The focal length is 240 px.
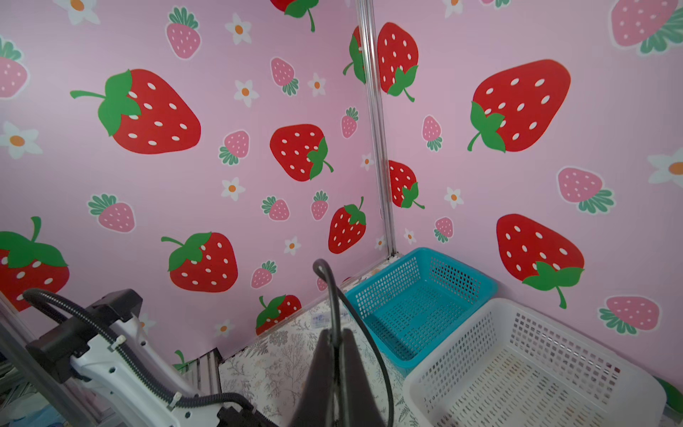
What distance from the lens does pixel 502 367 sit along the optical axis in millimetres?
541

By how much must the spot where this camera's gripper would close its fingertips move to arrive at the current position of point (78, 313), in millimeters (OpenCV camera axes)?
(-313, 69, 194)

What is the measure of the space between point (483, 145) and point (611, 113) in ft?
0.702

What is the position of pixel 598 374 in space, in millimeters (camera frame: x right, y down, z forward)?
(490, 292, 447)

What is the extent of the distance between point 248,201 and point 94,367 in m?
0.463

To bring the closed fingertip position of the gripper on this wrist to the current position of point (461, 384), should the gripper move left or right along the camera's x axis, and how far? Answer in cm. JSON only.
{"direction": "right", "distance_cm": 27.2}

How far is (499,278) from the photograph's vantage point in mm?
666

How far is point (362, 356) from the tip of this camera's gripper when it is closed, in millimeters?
630

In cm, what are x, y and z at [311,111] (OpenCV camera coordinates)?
(-8.0, -27.6, 73.0)

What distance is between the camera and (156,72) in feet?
1.740

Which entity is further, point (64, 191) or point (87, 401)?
point (87, 401)

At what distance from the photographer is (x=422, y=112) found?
70.6 cm

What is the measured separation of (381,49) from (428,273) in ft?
2.297

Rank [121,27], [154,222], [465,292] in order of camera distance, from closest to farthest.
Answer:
[121,27], [154,222], [465,292]

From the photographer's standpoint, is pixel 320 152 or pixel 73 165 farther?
pixel 320 152

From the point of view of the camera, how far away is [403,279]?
0.790m

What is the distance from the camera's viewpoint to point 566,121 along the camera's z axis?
449mm

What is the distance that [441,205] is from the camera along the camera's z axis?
29.84 inches

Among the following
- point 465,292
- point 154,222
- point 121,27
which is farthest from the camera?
point 465,292

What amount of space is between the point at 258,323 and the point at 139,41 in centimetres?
77.1

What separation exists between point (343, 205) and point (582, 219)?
61.3 cm

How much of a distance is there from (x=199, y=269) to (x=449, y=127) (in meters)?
0.783

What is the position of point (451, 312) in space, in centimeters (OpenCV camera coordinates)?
(33.1, 28.5, 69.3)

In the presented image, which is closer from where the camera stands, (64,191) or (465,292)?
(64,191)

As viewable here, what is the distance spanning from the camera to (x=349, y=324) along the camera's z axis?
2.391ft

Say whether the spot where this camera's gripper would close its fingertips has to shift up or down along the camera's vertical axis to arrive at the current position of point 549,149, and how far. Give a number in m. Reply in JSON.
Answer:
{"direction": "up", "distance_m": 0.161}

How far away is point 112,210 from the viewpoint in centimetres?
54.6
